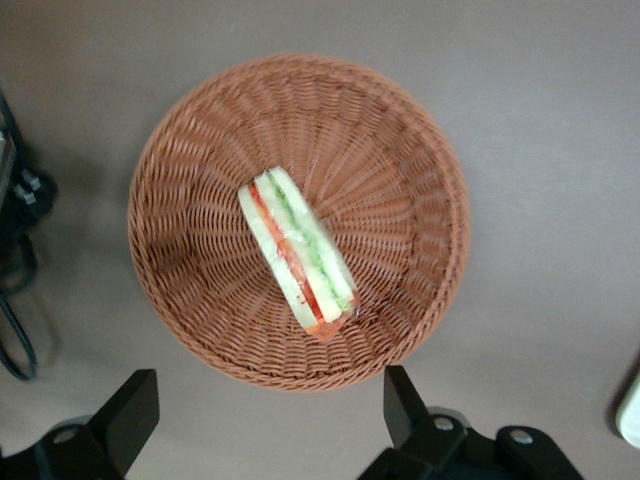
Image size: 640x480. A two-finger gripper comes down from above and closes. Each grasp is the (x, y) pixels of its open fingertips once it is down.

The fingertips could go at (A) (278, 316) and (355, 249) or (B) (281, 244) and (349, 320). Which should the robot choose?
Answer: A

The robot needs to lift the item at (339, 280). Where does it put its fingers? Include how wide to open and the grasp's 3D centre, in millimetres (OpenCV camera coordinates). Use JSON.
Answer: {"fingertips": [[270, 294], [349, 248]], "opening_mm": 71, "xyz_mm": [-10, 20, 296]}

